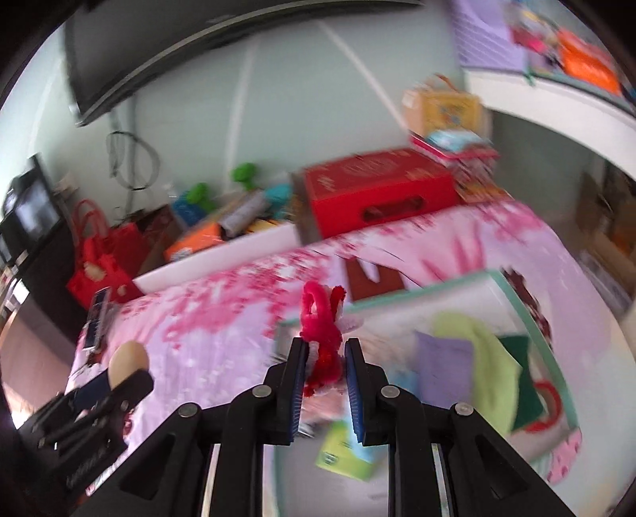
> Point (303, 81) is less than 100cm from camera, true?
yes
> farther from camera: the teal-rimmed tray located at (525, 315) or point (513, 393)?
It's the teal-rimmed tray located at (525, 315).
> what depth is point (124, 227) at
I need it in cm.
47.9cm.
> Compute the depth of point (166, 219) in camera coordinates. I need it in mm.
It's roughly 632mm from the lens.
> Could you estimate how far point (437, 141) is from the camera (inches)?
It's 19.2in away.
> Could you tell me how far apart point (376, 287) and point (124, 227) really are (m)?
The distance is about 0.634m.
